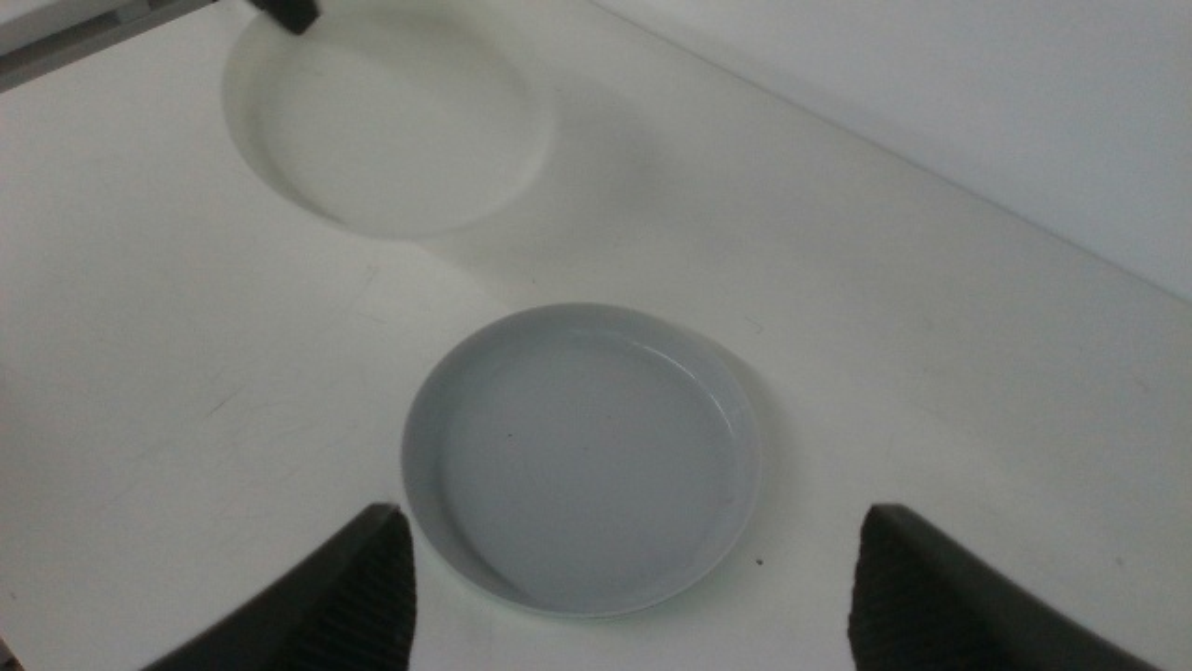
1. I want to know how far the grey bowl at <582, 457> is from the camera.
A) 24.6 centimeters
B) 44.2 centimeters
B
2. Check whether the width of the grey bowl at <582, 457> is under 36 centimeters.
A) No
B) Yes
B
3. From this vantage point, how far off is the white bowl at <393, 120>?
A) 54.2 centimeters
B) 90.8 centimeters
A
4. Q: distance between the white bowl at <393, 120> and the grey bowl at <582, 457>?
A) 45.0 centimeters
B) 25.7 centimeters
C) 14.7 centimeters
B
